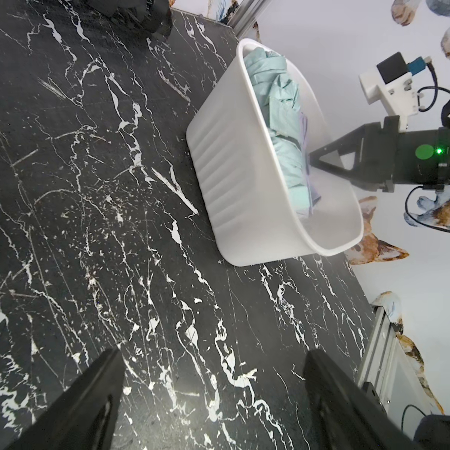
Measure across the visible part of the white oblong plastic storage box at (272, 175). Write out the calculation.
Real size ≈ 20.7 cm
Endpoints: (236, 52), (297, 256)
Size in pixels = √((297 − 236)² + (256 − 52)²) = 213 px
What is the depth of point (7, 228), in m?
0.21
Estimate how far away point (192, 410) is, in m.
0.25
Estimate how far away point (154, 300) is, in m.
0.26
